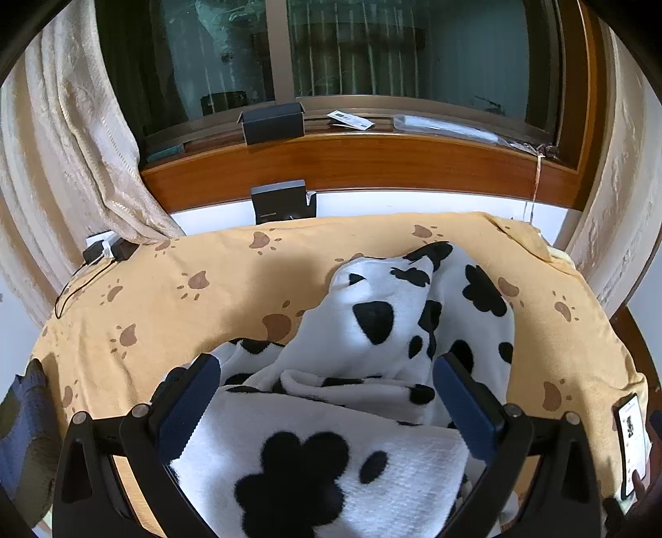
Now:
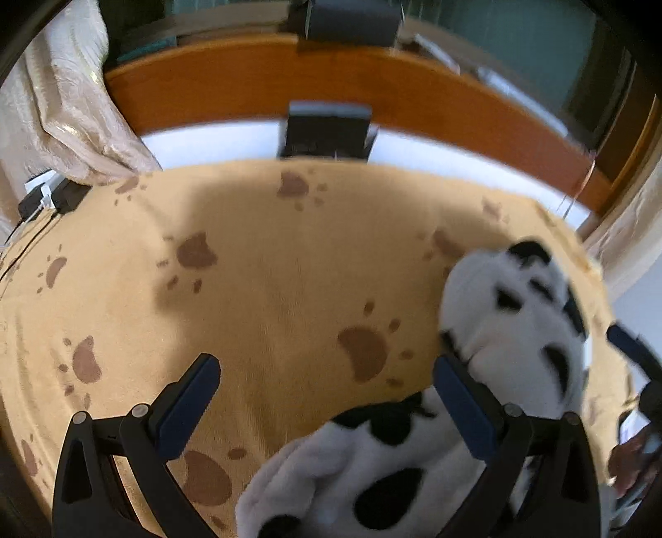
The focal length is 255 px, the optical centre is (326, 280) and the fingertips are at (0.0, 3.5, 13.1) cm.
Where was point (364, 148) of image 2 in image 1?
[309, 207]
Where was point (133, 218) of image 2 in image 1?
[166, 264]
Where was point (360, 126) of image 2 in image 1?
[299, 193]
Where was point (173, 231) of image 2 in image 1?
[188, 270]
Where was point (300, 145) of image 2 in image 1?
[264, 212]
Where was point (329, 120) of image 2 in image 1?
[277, 193]
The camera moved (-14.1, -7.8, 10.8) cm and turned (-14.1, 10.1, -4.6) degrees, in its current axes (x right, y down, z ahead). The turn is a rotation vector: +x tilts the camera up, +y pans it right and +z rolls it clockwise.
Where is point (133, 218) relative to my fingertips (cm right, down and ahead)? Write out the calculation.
In image 1: (166, 264)
Lens distortion: large, but it mostly cancels out here
With the camera's turn undone = (166, 264) rotated by (14.1, -10.1, 4.6) degrees = (87, 173)
Shift in x = 87 − 133 = -46 px
Pixels from centre = 87 − 326 = -239 px
Depth = (focal length × move right − pixels from centre × move ahead) / shift = (255 × (-14.1) − (-239) × 10.8) / (-46) = (-3595.5 − (-2581.2)) / (-46) = -1014.3 / (-46) = 22.1 cm
Right of the camera ≈ -21.7 cm
Down from the camera ≈ -7.1 cm
Offset = (right, down, depth) − fingertips = (-21.7, -7.1, 22.1) − (0.0, 3.5, 13.1) = (-21.7, -10.6, 9.0) cm
Between the fingers? no
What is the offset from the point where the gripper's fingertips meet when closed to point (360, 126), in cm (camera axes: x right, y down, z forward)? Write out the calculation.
In image 1: (299, 193)
Lens distortion: too large to triangulate
Depth ≈ 26.0 cm
Right of the camera ≈ 4.0 cm
Down from the camera ≈ -18.2 cm
Offset = (right, down, depth) − fingertips = (4.0, -18.2, 26.0) − (0.0, 3.5, 13.1) = (4.0, -21.7, 12.9) cm
Between the fingers? no
